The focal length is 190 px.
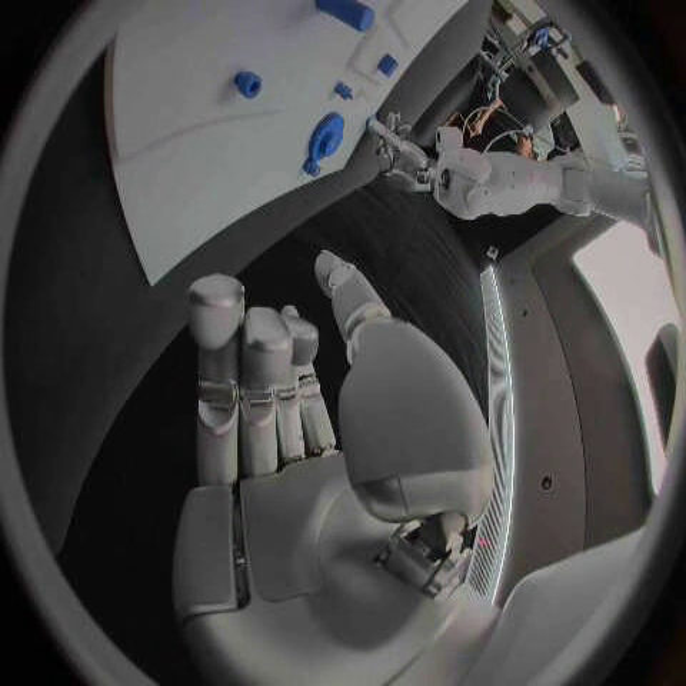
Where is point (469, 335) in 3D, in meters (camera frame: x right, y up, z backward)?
(1.161, 0.046, -1.479)

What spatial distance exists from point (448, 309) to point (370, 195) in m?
0.918

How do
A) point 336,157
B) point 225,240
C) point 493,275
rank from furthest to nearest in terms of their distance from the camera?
point 493,275 > point 336,157 > point 225,240

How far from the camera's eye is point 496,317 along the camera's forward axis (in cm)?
171.4

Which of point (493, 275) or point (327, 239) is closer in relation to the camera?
point (327, 239)

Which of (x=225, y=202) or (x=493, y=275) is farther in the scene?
(x=493, y=275)

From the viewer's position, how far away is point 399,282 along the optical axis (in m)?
1.118

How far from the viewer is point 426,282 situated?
1.301m

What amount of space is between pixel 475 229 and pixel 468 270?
0.664 meters

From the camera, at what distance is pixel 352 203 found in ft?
3.613

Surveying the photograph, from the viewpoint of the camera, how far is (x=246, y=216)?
22.1 cm

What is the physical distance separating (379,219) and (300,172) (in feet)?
3.737

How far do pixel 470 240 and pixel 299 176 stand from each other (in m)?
2.935

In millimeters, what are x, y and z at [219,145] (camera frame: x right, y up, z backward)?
(-92, 122, -102)

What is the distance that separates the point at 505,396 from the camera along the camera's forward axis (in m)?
1.230

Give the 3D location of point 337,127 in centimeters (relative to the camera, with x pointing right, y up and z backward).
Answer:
(0.0, 21.9, -19.0)

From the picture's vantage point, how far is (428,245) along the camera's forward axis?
1.509m

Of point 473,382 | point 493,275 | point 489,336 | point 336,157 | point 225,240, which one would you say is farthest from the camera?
point 493,275

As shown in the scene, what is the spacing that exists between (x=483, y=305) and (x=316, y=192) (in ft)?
8.016

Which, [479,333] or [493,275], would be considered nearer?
[479,333]

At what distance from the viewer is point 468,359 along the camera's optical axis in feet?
4.410

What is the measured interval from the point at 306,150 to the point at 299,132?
0.041 m

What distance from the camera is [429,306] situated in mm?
1229
